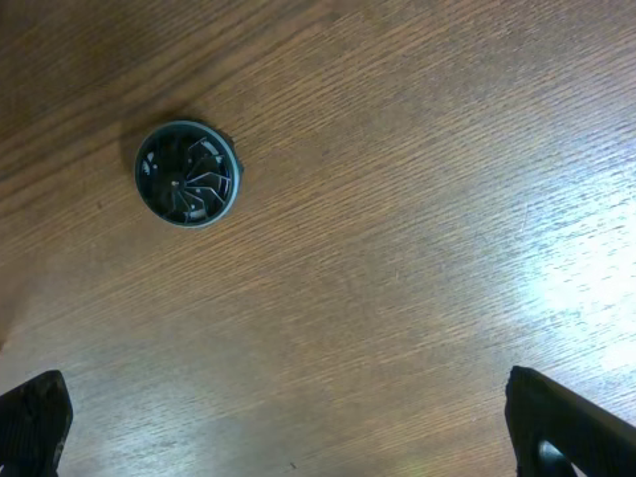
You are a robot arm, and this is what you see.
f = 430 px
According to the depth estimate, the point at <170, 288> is 24.9 centimetres from the camera.
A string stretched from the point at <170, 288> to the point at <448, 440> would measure 19.7 centimetres.
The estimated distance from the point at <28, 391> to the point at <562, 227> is 24.1 centimetres.
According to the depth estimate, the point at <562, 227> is 23.3 centimetres from the camera.
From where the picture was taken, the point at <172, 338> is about 26.0 centimetres away.
